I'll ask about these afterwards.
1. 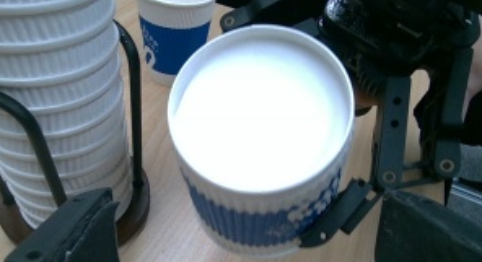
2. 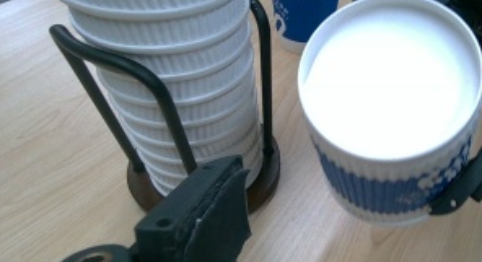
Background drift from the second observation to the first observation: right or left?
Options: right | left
left

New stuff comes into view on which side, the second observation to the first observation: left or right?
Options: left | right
right

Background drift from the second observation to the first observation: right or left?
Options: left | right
left

